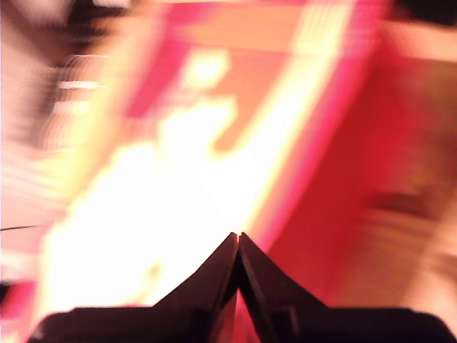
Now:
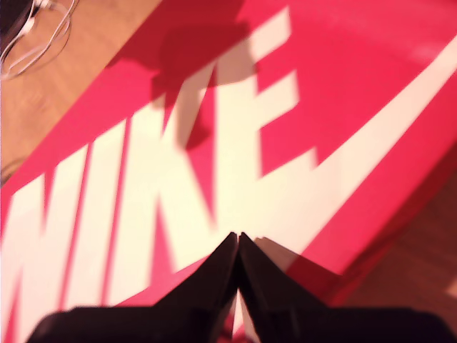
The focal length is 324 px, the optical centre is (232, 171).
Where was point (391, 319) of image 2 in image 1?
on the gripper
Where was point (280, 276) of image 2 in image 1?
on the gripper
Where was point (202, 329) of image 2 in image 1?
on the gripper
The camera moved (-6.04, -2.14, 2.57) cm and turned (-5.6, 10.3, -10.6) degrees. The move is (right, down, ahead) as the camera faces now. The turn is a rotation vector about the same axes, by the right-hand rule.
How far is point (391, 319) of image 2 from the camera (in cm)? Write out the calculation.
Match in image 1: it moves with the camera, so can't triangulate
Estimated depth ≈ 5.5 cm
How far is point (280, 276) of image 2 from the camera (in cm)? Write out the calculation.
Match in image 1: it moves with the camera, so can't triangulate
Estimated depth ≈ 9.4 cm
